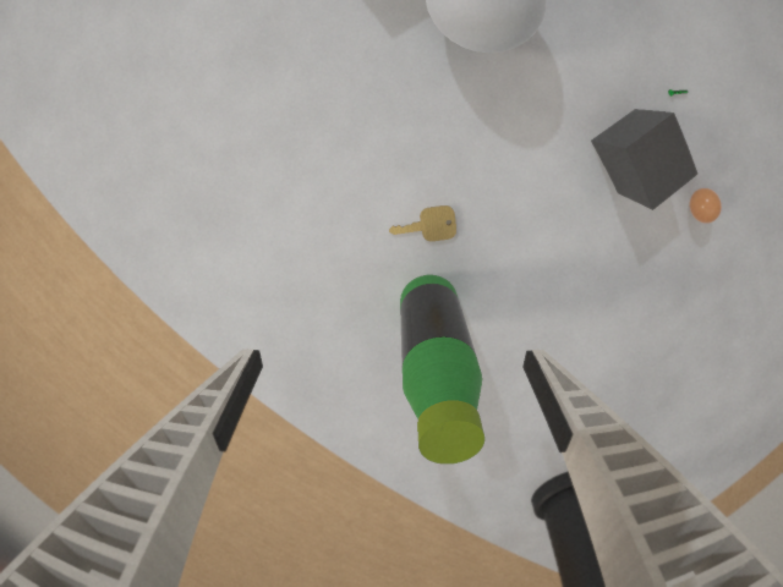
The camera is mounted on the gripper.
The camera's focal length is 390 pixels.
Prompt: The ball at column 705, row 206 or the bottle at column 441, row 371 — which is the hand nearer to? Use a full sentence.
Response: The fingertips lie closer to one of the ball at column 705, row 206 and the bottle at column 441, row 371: the bottle.

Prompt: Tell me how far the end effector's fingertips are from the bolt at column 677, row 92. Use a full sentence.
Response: The bolt at column 677, row 92 is located 282mm from the end effector's fingertips.

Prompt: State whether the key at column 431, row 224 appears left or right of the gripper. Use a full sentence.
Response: From the hand's current position, the key at column 431, row 224 is to the right.

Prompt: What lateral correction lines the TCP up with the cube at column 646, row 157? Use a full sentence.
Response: The lateral move that lines the hand up with the cube at column 646, row 157 is 153mm right.

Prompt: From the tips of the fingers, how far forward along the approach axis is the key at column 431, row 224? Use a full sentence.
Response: Counting only the direction the gripper points, the key at column 431, row 224 is ahead of the jaw tips by 150mm.

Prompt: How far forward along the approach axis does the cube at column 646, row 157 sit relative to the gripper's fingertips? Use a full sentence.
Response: The cube at column 646, row 157 lies ahead of the gripper tips, along the gripper axis, by 106mm.

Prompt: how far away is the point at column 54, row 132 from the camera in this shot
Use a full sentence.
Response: The distance from the camera to the point at column 54, row 132 is 216mm.

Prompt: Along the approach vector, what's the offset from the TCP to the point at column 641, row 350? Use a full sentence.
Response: The approach depth from the fingertips to the point at column 641, row 350 is about 154mm.

